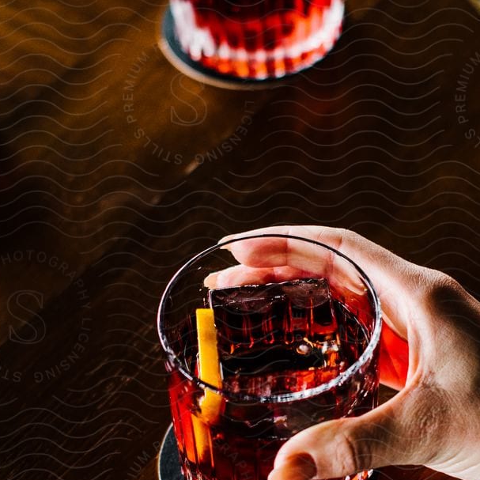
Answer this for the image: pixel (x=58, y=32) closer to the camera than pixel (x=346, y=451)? no
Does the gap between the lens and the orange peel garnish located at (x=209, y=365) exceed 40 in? no
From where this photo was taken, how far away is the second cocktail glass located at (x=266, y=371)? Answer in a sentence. The second cocktail glass located at (x=266, y=371) has a depth from the camera of 30.5 in.
